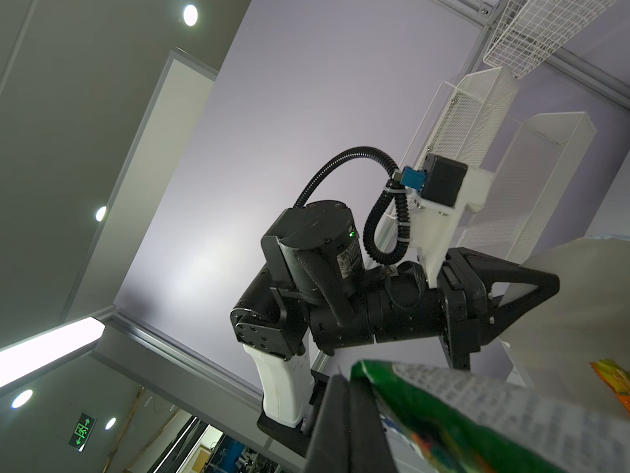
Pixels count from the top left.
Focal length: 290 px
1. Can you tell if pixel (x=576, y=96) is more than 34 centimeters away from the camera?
Yes.
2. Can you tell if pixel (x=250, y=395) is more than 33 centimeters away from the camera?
Yes.
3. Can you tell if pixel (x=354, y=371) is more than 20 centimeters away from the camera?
No.
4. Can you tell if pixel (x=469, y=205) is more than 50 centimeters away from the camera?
No.
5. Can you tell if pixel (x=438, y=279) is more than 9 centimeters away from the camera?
Yes.
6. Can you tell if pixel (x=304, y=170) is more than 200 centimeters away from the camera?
No.
